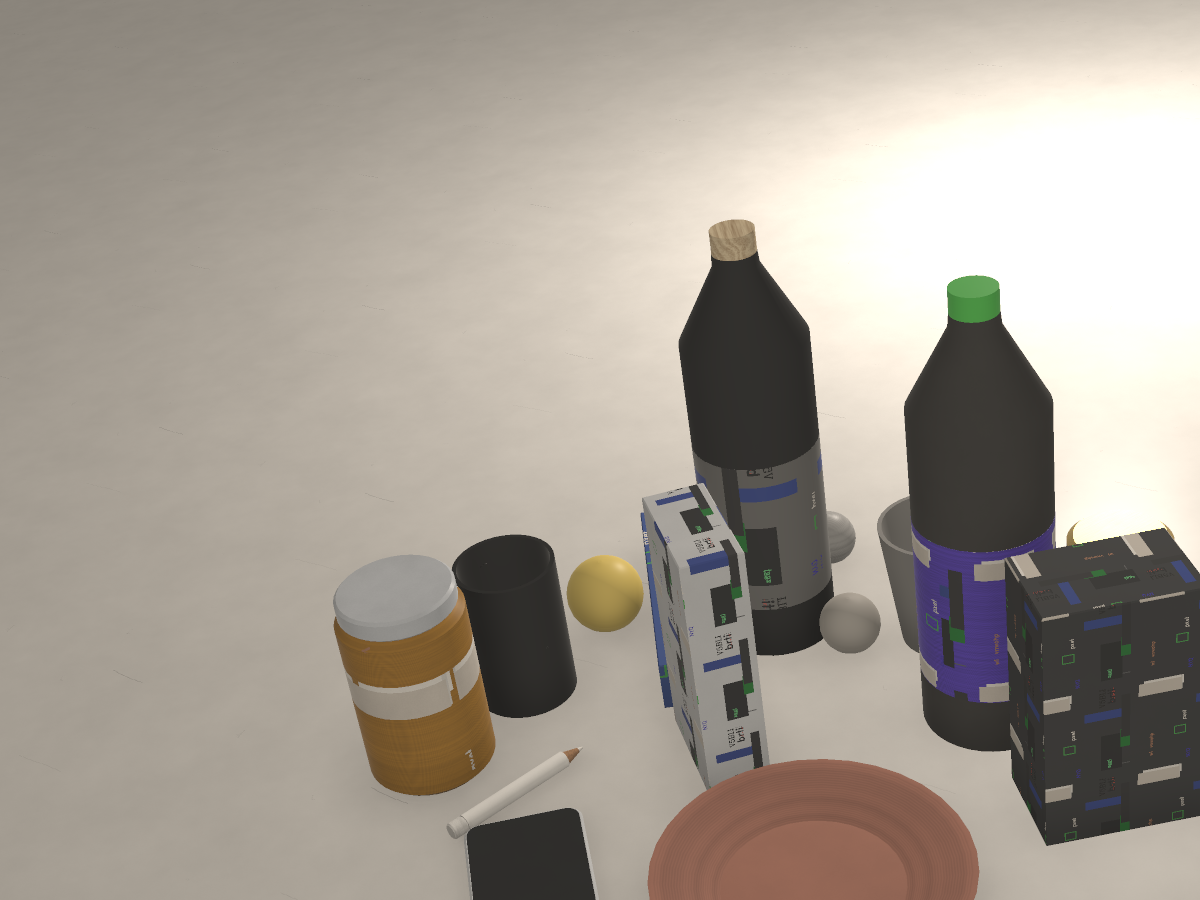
Operator: Which of the ball at pixel (x=850, y=623) and the bottle at pixel (x=974, y=509) is the camera farther from?
A) the bottle B) the ball
Robot: B
Operator: At what distance from the camera does the jar at pixel (x=413, y=674) appear?
A) 60 centimeters B) 414 centimeters C) 115 centimeters D) 218 centimeters
Robot: C
Operator: Say how far the jar at pixel (x=413, y=674) is from the ball at pixel (x=850, y=623).
A) 22 centimeters B) 31 centimeters
Robot: B
Operator: In this picture, how far from the camera is the spot at pixel (x=1169, y=695)?
A) 40 centimeters B) 25 centimeters C) 64 centimeters D) 104 centimeters
Robot: D
Operator: From where this photo was taken, how far away is the spot at pixel (x=180, y=207)?
A) 223 centimeters B) 110 centimeters C) 916 centimeters D) 452 centimeters
Robot: A
